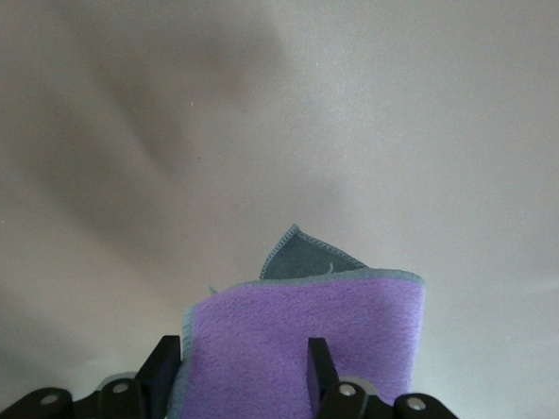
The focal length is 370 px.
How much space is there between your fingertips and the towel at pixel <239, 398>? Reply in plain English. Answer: Straight-line range from the fingertips to the towel at pixel <239, 398>: 0.015m.
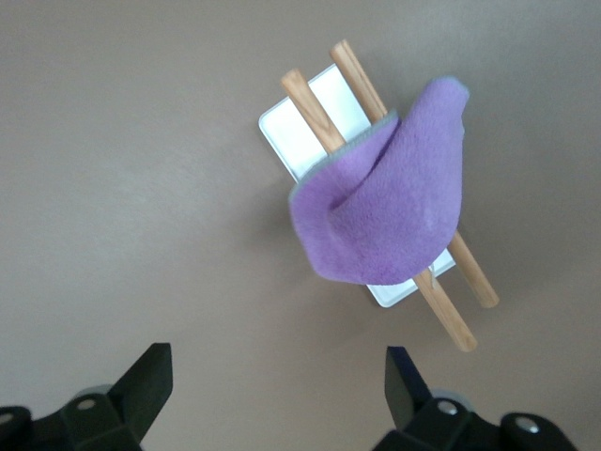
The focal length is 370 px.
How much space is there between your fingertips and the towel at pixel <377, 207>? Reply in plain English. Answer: Straight-line range from the fingertips to the towel at pixel <377, 207>: 0.122m.
